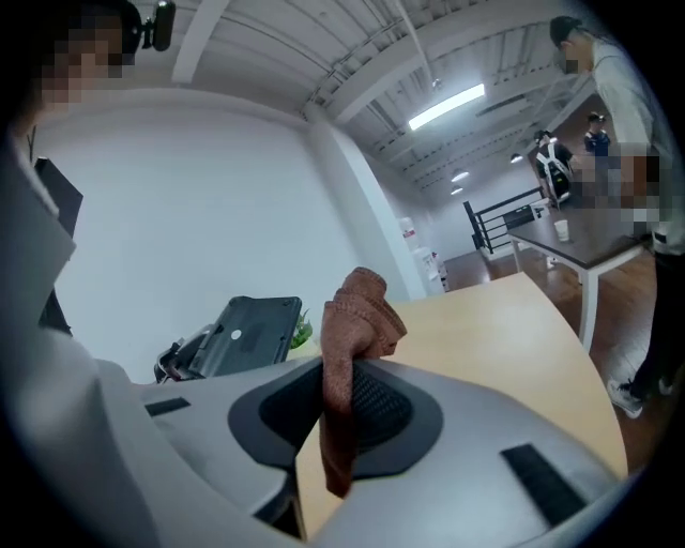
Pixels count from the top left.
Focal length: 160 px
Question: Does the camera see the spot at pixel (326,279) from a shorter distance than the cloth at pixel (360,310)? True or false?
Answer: false

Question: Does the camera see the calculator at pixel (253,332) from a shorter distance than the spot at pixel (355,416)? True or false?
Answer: false

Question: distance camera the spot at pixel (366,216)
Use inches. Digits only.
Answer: 54.0

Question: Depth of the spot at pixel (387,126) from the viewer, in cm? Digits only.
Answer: 211.6

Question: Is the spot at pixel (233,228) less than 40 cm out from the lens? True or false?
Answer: false

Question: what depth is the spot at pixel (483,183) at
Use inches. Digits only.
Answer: 133.9

